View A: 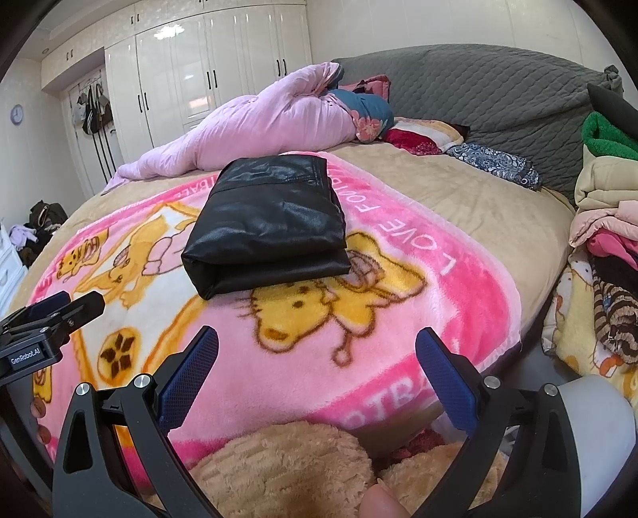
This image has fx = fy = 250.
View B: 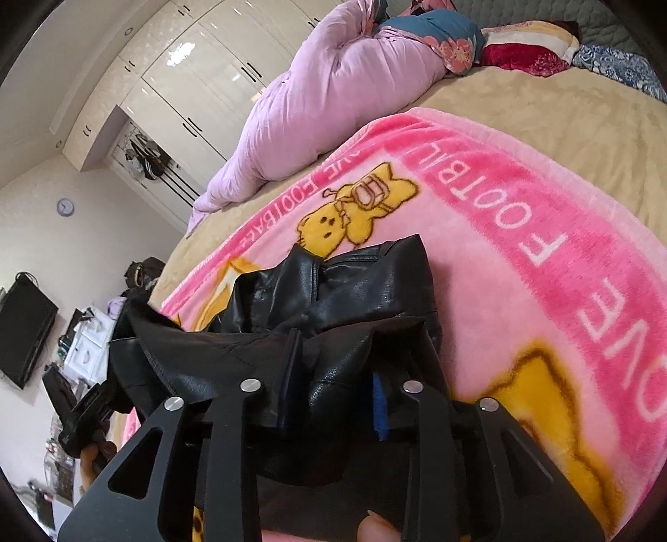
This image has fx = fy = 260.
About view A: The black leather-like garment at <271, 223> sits 28.2 centimetres from the camera.
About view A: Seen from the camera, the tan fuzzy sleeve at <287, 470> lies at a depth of 12.1 centimetres.
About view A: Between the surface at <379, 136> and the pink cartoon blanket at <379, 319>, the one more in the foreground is the pink cartoon blanket at <379, 319>.
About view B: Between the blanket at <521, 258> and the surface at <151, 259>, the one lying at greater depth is the surface at <151, 259>.
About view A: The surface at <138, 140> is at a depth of 190.5 centimetres.
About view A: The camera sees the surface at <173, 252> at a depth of 41.7 centimetres.
